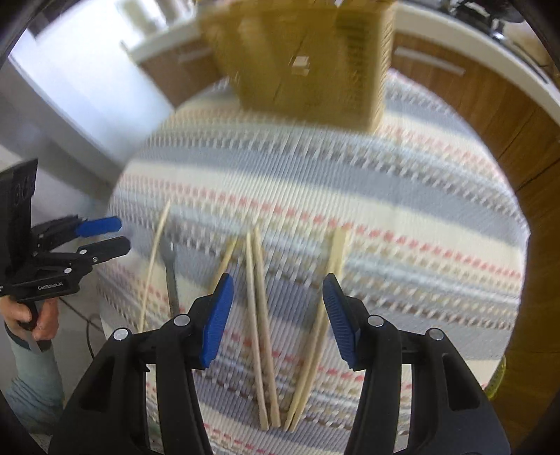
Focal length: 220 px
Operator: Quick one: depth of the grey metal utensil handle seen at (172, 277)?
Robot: ~22.0cm
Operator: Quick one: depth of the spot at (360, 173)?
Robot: ~20.3cm
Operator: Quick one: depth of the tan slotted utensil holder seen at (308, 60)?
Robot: ~14.4cm
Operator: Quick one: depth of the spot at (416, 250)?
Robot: ~17.1cm
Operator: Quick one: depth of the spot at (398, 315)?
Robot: ~15.9cm
